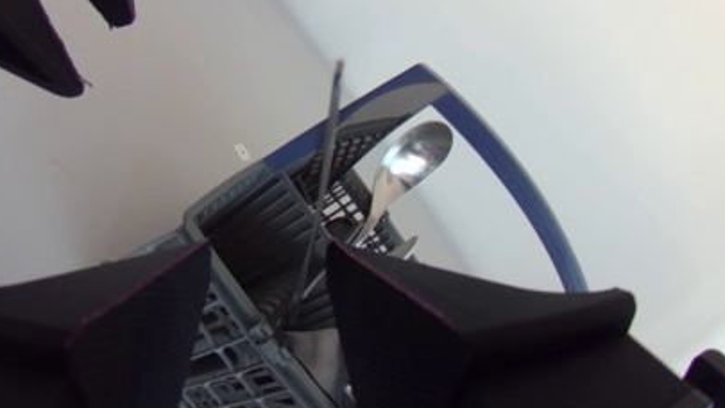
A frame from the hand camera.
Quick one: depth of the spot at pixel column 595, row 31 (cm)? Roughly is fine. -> about 57 cm
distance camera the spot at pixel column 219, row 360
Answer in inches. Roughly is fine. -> about 6 in
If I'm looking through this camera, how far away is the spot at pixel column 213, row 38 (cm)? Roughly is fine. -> about 45 cm
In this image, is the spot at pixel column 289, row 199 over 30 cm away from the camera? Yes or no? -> no
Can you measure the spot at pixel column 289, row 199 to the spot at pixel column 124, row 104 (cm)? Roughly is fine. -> about 19 cm
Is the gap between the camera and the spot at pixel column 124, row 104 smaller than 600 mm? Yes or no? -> yes
